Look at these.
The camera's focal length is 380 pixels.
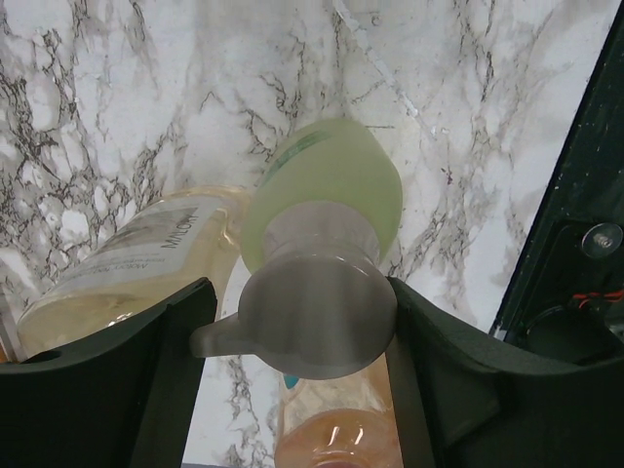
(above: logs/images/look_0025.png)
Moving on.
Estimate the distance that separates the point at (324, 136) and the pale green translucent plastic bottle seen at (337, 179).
52 mm
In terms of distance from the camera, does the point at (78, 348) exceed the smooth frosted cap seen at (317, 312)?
nope
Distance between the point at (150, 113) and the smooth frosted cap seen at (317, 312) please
218 mm
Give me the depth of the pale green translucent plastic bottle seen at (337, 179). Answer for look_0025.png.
170 mm
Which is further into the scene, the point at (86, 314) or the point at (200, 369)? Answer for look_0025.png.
the point at (86, 314)
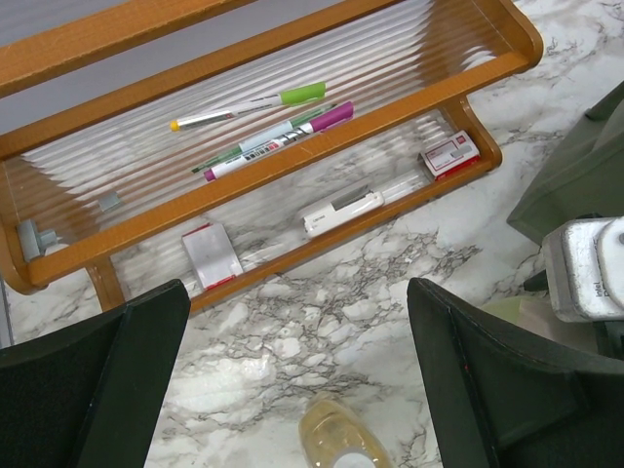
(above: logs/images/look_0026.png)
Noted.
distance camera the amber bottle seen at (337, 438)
261 mm
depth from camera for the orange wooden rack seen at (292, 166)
321 mm
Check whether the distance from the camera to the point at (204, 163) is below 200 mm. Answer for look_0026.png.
nope
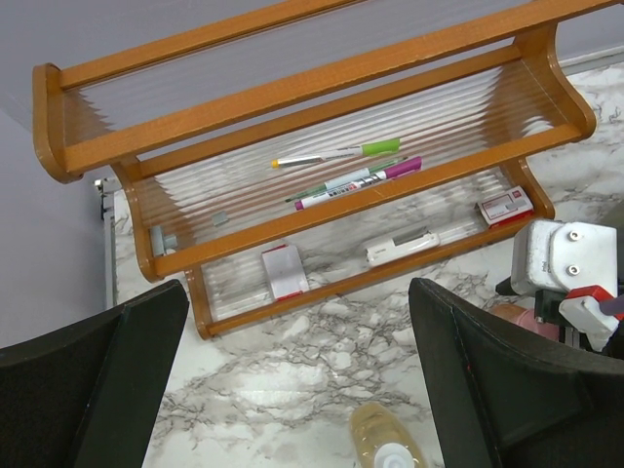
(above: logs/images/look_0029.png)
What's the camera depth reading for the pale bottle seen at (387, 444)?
291 mm
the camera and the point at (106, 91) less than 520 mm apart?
yep
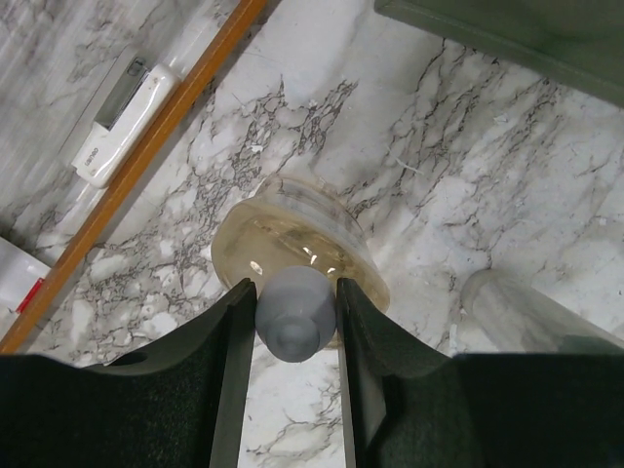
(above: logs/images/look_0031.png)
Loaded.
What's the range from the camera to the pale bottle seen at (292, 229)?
165 mm
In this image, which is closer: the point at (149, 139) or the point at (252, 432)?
the point at (149, 139)
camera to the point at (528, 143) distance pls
301 mm
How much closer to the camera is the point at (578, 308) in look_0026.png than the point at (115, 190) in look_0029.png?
490 mm
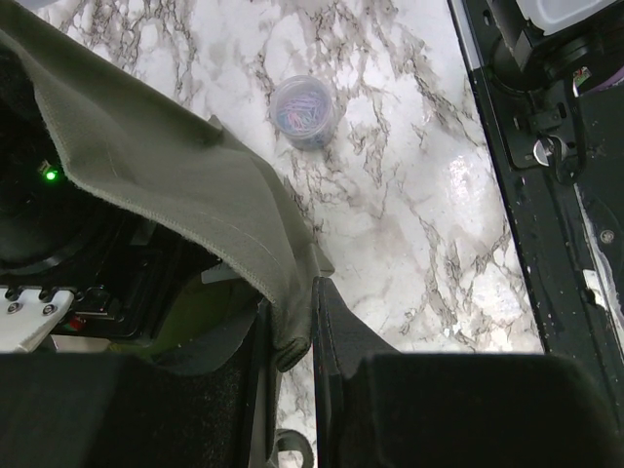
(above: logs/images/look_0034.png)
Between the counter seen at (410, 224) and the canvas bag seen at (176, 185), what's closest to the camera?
the canvas bag
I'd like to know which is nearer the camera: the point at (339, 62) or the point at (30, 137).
the point at (30, 137)
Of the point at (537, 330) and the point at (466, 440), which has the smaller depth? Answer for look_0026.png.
the point at (466, 440)
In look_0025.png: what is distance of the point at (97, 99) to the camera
260 mm
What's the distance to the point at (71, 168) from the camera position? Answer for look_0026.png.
328 mm
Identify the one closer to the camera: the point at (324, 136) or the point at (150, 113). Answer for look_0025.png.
the point at (324, 136)
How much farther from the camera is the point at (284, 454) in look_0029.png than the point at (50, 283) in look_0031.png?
158 mm
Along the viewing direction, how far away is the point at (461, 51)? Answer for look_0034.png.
392 mm
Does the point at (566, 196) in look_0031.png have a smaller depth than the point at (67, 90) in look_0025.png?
nope
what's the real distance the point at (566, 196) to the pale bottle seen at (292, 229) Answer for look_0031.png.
261 mm
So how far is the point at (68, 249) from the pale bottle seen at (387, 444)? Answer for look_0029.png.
496 mm
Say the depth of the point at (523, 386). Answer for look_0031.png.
32 mm
